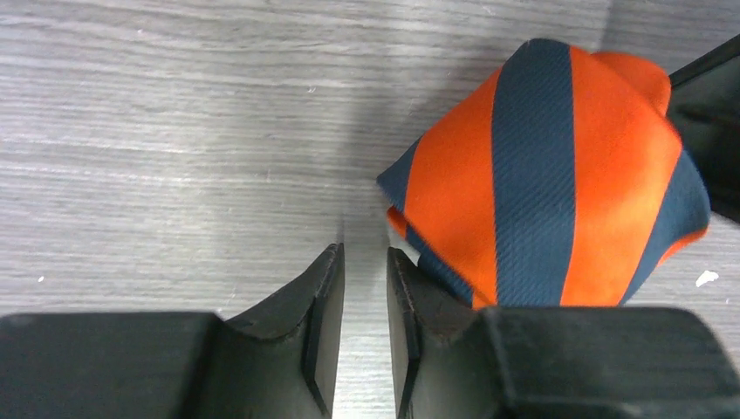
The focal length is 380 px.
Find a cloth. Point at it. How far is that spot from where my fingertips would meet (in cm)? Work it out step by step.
Where the fingertips would meet: pixel (363, 257), depth ~ 14.9 cm
Cloth: pixel (545, 192), depth ~ 9.3 cm
Ahead = object depth - fingertip depth = 9.3 - 14.9 = -5.6 cm
Right of the fingertips ~ 4.6 cm
Down from the fingertips ~ -2.3 cm
Distance = sqrt(ahead**2 + right**2 + down**2) = sqrt((-5.6)**2 + 4.6**2 + (-2.3)**2) = 7.6 cm
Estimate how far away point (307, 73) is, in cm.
13.2
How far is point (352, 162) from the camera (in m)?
0.144
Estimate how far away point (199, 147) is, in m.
0.136
